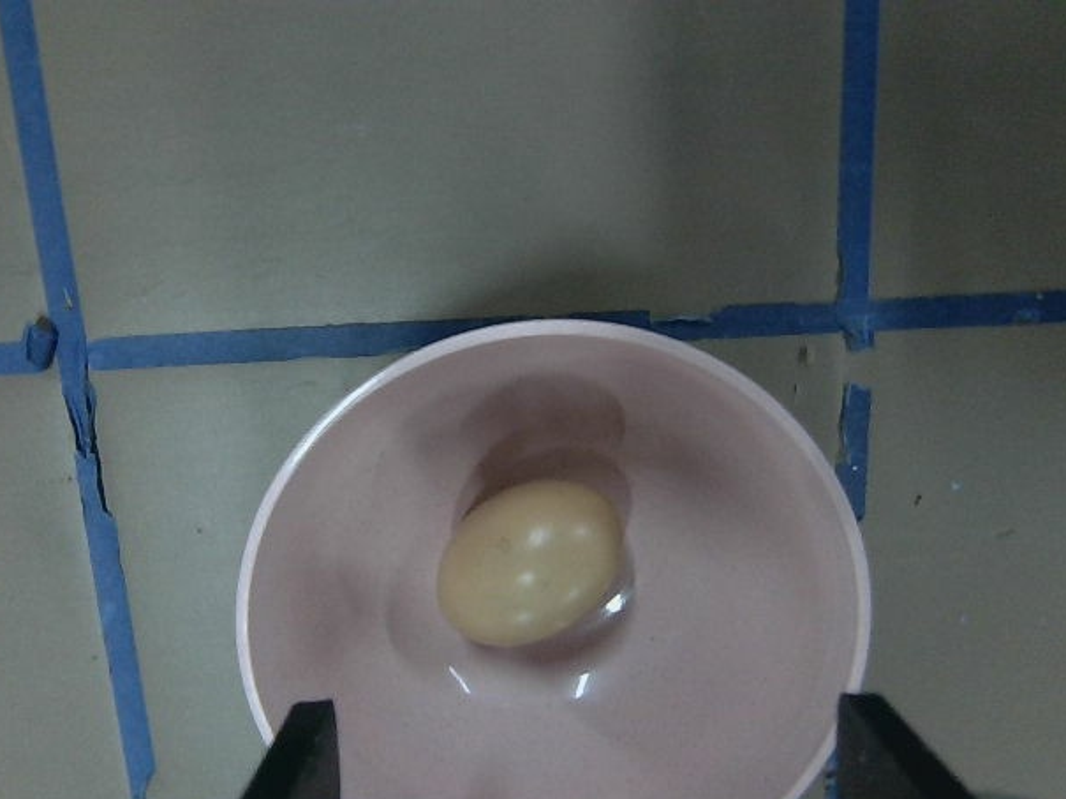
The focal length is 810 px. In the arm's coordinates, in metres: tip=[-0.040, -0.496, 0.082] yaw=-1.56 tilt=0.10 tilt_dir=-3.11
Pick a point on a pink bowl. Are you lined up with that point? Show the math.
Pink bowl: at (672, 727)
Going straight down, the gripper lands at: (562, 590)
Error right in the picture ≈ 0.031 m
Error up in the picture ≈ -0.040 m
Picture right, in the arm's axes = (cos(yaw), sin(yaw)) = (cos(-1.56), sin(-1.56)) = (0.011, -1.000)
Picture up, in the arm's axes = (-sin(yaw), cos(yaw)) = (1.000, 0.011)
Move = error right × picture right + error up × picture up = 0.031 × (0.011, -1.000) + (-0.040) × (1.000, 0.011) = (-0.040, -0.031) m
Target = tip + move = (-0.040, -0.496) + (-0.040, -0.031) = (-0.080, -0.527) m
Distance to move = √((-0.040)² + (-0.031)²) = 0.051 m
Lined up (within 0.02 m)? 0.051 ≥ 0.02, so no
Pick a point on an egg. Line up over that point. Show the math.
Egg: at (534, 560)
Going straight down, the gripper lands at: (562, 590)
Error right in the picture ≈ -0.008 m
Error up in the picture ≈ 0.009 m
Picture right, in the arm's axes = (cos(yaw), sin(yaw)) = (cos(-1.56), sin(-1.56)) = (0.011, -1.000)
Picture up, in the arm's axes = (-sin(yaw), cos(yaw)) = (1.000, 0.011)
Move = error right × picture right + error up × picture up = -0.008 × (0.011, -1.000) + 0.009 × (1.000, 0.011) = (0.009, 0.008) m
Target = tip + move = (-0.040, -0.496) + (0.009, 0.008) = (-0.031, -0.488) m
Distance to move = √(0.009² + 0.008²) = 0.012 m
Lined up before the move (within 0.02 m)? 0.012 < 0.02, so yes
